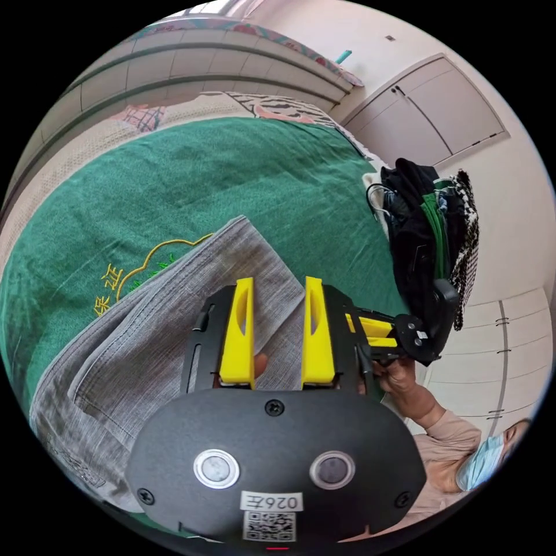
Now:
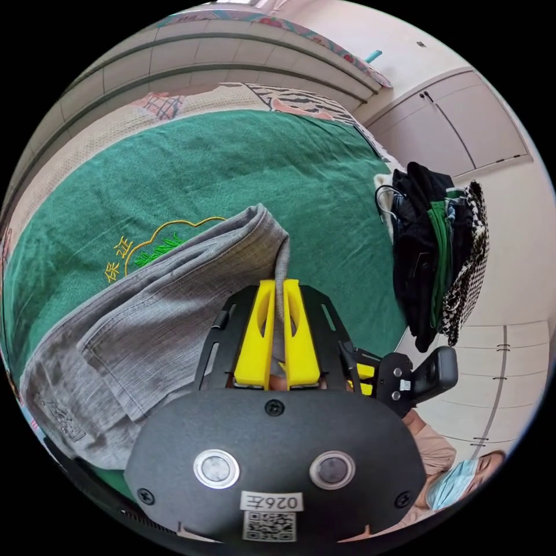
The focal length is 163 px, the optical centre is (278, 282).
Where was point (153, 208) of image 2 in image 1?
[142, 228]
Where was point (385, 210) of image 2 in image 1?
[377, 208]
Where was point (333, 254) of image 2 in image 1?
[339, 259]
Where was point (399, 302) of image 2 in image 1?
[402, 296]
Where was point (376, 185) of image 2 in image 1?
[366, 185]
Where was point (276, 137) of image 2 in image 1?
[267, 143]
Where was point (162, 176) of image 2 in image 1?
[149, 191]
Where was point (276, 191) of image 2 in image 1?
[276, 200]
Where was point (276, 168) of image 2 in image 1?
[271, 175]
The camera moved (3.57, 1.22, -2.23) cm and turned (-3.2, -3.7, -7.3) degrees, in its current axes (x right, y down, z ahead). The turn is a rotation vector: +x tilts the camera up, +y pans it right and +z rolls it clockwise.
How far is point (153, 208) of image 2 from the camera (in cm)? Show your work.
Same point in image 1: (142, 228)
Lens distortion: too large to triangulate
Estimated depth ≈ 19.0 cm
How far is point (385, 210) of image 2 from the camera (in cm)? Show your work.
Same point in image 1: (377, 208)
Lens distortion: too large to triangulate
Estimated depth ≈ 42.8 cm
